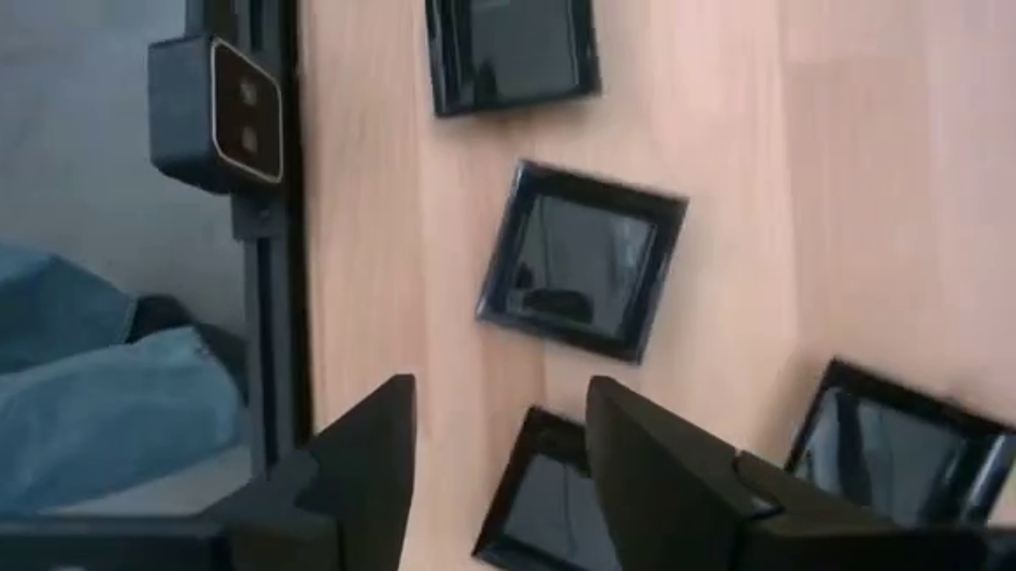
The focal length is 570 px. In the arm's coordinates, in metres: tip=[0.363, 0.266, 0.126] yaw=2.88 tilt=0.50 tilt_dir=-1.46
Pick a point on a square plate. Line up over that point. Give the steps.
Square plate: pixel (556, 510)
Where the gripper would land: (541, 394)
Error right in the picture ≈ 0.004 m
Error up in the picture ≈ -0.043 m
Picture right, in the arm's axes = (cos(yaw), sin(yaw)) = (cos(2.88), sin(2.88)) = (-0.966, 0.259)
Picture up, in the arm's axes = (-sin(yaw), cos(yaw)) = (-0.259, -0.966)
Move = error right · picture right + error up · picture up = 0.004 · (-0.966, 0.259) + (-0.043) · (-0.259, -0.966) = (0.007, 0.043) m
New position = tip + move = (0.363, 0.266) + (0.007, 0.043) = (0.370, 0.309) m
Length of the move = √(0.007² + 0.043²) = 0.044 m
Lined up to begin with (within 0.02 m)? 0.044 ≥ 0.02, so no
